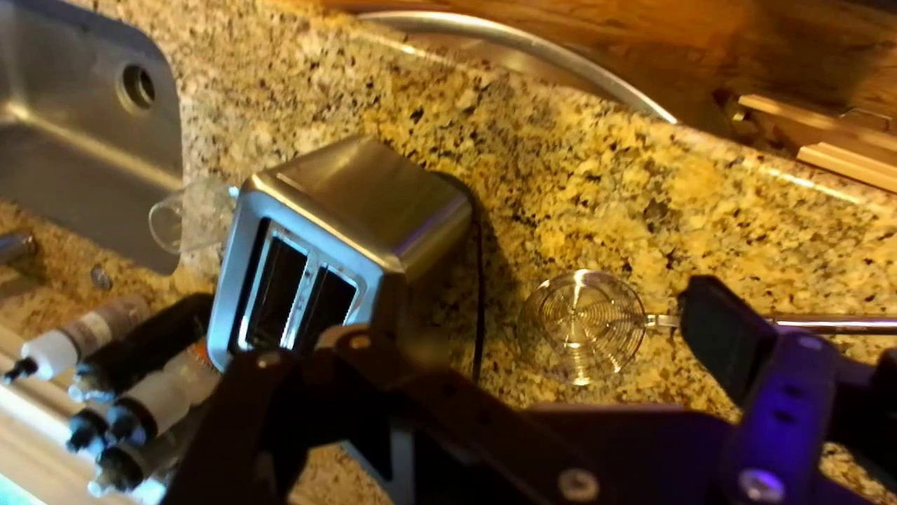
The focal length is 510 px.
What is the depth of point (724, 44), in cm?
124.3
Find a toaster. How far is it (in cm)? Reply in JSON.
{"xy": [350, 225], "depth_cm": 45.7}
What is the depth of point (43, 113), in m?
1.17
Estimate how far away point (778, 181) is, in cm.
48.1
